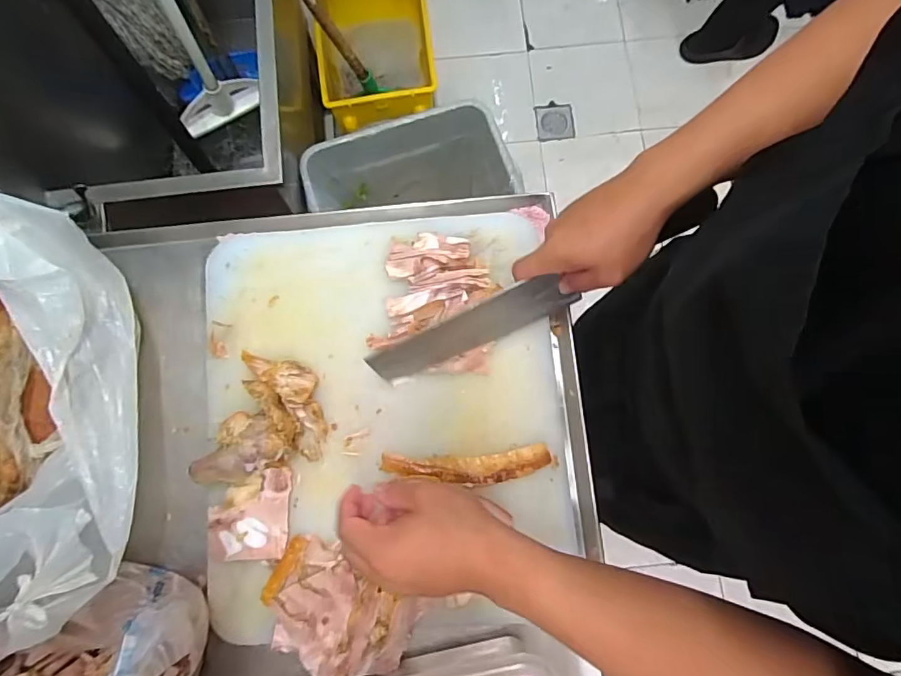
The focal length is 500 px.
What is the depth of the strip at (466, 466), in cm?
47.7
